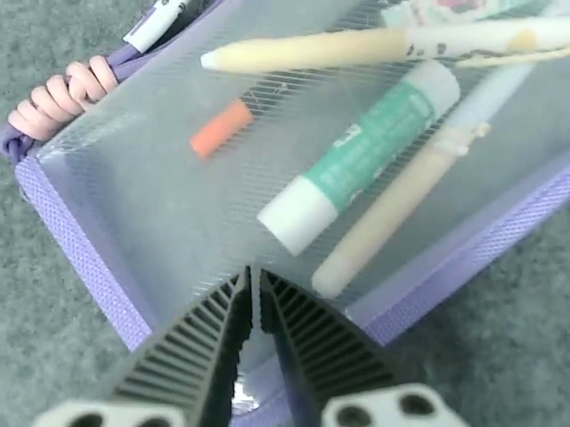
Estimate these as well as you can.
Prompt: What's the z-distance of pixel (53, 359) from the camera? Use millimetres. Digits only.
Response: 150

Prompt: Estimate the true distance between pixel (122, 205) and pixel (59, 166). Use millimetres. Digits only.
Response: 27

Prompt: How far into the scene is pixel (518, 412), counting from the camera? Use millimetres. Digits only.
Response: 134

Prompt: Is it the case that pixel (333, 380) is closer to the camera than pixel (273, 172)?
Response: yes

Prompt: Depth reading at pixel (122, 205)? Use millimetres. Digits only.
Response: 152

